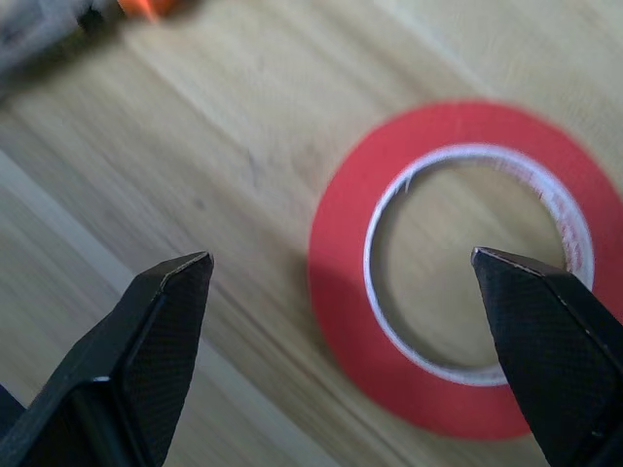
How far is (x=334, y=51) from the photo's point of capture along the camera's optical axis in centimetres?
14.0

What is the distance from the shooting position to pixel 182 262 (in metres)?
0.086

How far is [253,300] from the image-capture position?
129 millimetres

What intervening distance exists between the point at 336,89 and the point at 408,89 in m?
0.026

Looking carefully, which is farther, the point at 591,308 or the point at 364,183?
the point at 364,183

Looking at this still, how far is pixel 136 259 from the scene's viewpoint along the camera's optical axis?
5.14 inches

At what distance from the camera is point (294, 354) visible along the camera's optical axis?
0.419ft

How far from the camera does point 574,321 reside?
65mm

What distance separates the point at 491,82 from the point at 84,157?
0.149 metres

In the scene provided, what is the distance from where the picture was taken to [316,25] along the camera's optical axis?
0.141m

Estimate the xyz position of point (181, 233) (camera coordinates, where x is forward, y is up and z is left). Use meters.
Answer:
(0.132, 0.000, 0.043)

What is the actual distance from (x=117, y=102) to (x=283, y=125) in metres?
0.059

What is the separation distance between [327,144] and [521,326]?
0.084m

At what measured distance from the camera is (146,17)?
0.451 ft

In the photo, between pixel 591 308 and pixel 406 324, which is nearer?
pixel 591 308

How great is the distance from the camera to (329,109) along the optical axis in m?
0.137

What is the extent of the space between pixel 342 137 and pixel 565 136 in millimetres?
80

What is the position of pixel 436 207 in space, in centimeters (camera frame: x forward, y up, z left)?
(13.3, 0.9, -4.5)

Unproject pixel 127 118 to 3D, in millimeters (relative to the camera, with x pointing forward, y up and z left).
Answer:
(135, 41, 63)

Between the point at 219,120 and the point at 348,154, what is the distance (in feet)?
0.156

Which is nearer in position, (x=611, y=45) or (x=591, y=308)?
(x=591, y=308)
